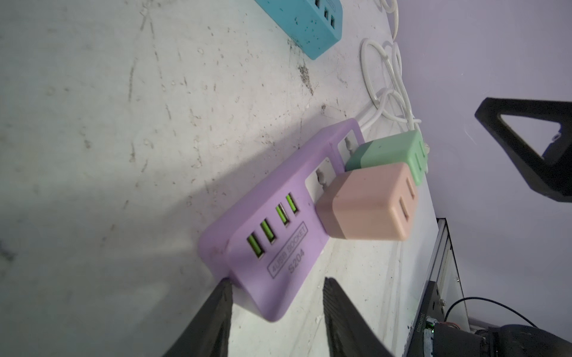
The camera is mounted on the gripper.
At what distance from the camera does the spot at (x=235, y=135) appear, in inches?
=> 5.2in
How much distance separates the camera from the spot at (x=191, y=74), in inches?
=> 4.6in
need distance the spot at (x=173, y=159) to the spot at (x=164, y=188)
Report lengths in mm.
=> 15mm
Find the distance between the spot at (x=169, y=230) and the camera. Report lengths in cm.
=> 9.9cm
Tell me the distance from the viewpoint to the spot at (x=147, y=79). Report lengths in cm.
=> 10.2cm
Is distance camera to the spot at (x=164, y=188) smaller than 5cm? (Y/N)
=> N
